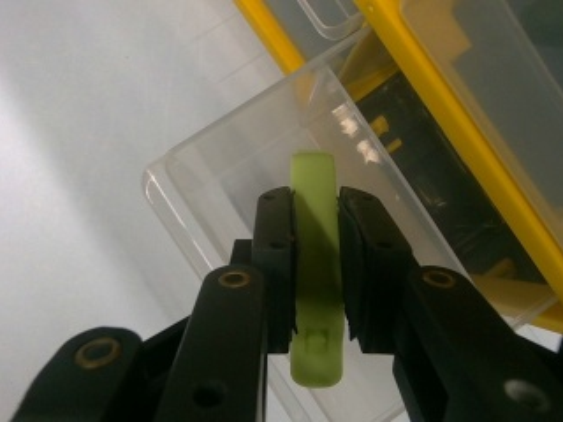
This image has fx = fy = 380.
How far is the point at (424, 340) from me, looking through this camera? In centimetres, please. Depth: 6.3 centimetres.
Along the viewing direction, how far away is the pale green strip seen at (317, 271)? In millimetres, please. Roughly 94 millimetres.
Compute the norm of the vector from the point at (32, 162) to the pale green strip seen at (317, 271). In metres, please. My estimate is 0.208 metres.
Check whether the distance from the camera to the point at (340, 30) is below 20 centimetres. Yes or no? Yes
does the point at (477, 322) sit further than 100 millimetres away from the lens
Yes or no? No
